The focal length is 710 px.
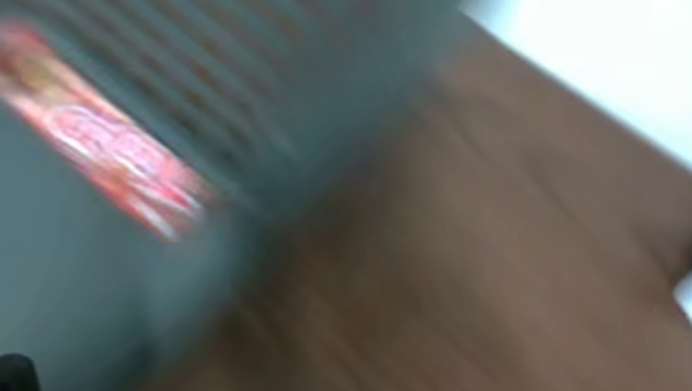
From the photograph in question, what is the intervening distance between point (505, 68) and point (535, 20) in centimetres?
6.8

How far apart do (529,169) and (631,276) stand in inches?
4.66

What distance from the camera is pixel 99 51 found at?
17.68 inches

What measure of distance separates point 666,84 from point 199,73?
0.382m

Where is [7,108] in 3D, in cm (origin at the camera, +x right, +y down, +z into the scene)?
(-20.4, -5.3, 43.4)

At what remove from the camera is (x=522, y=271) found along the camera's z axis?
535mm

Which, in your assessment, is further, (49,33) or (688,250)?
(688,250)

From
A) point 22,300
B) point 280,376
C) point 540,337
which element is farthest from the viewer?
point 540,337

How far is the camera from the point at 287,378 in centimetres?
44.3

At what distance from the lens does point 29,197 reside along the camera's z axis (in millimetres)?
411

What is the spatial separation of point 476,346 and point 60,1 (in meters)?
0.351

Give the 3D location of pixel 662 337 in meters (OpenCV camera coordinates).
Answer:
(0.244, 0.109, 0.541)

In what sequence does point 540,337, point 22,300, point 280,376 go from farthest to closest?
1. point 540,337
2. point 280,376
3. point 22,300

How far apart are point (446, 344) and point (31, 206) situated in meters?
0.275

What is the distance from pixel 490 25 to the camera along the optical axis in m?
0.614

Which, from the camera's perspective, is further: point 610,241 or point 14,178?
point 610,241

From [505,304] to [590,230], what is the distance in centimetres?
11.5

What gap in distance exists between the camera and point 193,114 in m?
0.437

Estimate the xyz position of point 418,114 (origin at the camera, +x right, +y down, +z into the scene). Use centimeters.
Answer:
(6.1, -6.8, 58.9)

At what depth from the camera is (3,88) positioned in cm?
43.6

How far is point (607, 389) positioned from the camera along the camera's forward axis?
19.82 inches

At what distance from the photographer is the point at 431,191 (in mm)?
550

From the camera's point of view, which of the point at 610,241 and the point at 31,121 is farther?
the point at 610,241
